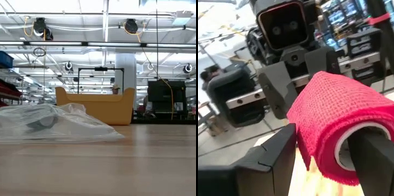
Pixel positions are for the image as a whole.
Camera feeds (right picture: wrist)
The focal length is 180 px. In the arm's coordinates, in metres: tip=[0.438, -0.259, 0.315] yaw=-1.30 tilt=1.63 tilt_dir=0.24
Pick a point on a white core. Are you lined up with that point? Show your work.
White core: pixel (345, 148)
Where the gripper would land if lowered straight down: (324, 130)
Offset right in the image ≈ 0.008 m
Offset up in the image ≈ -0.018 m
Image right, in the arm's axes = (cos(yaw), sin(yaw)) = (cos(-1.30), sin(-1.30)) = (0.267, -0.964)
Image up, in the arm's axes = (-sin(yaw), cos(yaw)) = (0.964, 0.267)
Move = offset right × image right + offset up × image up = 0.008 × (0.267, -0.964) + (-0.018) × (0.964, 0.267) = (-0.015, -0.013) m
Goal = tip + move = (0.438, -0.259) + (-0.015, -0.013) = (0.423, -0.272) m
Distance to move = √((-0.015)² + (-0.013)²) = 0.01985 m
Lined up (within 0.02 m)? 0.01985 < 0.02, so yes
